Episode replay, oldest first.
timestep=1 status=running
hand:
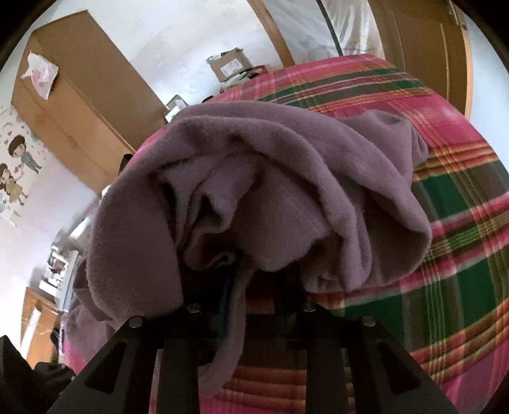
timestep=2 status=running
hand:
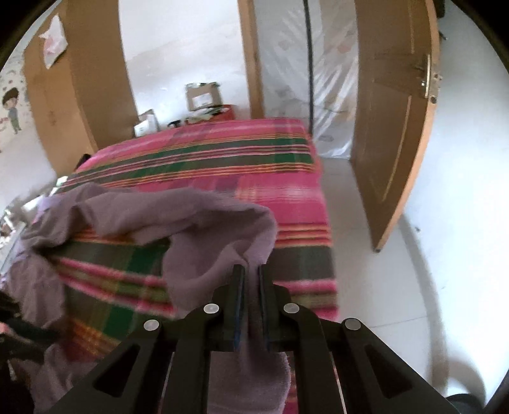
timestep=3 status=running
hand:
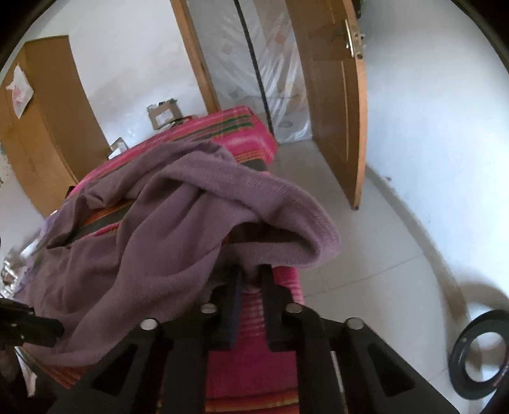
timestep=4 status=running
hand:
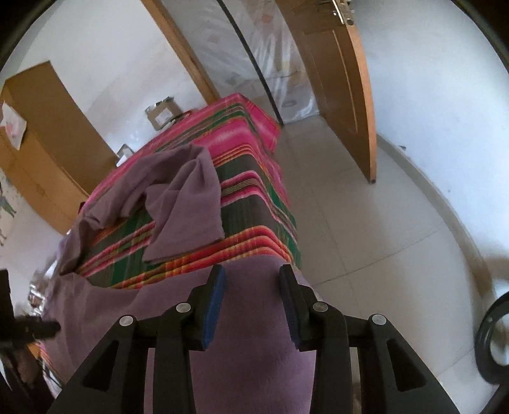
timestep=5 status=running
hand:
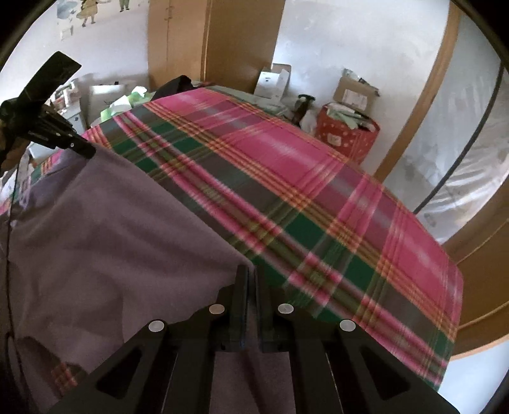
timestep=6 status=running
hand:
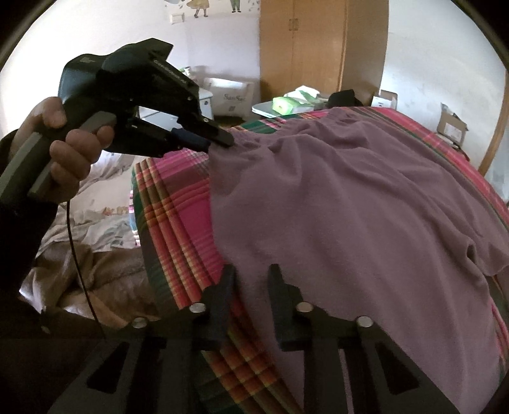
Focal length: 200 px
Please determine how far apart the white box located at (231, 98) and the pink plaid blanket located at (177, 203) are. roughly 1.326 m
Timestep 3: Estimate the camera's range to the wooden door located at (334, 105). Roughly 0.928 m.
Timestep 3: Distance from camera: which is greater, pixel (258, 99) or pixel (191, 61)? That's pixel (258, 99).
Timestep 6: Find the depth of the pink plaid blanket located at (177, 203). About 0.179 m from the camera.
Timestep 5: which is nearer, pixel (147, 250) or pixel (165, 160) It looks like pixel (147, 250) is nearer.
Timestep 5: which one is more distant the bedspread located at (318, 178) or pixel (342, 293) I think the bedspread located at (318, 178).
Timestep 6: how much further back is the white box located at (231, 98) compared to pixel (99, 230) 0.769 m behind.
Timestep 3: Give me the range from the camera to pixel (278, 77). The camera is 1.387 m from pixel (278, 77).
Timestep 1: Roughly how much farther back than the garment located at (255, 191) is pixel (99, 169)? The gap is 1.028 m.
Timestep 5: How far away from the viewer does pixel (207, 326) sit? 0.066 m from the camera.
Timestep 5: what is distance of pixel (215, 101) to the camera The depth is 0.373 m.
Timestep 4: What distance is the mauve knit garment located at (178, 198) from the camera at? Roughly 0.186 m from the viewpoint.
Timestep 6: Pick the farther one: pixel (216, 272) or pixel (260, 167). Farther: pixel (260, 167)
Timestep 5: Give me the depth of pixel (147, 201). It's about 0.172 m away.
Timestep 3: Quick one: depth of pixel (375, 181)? It's about 1.128 m away.
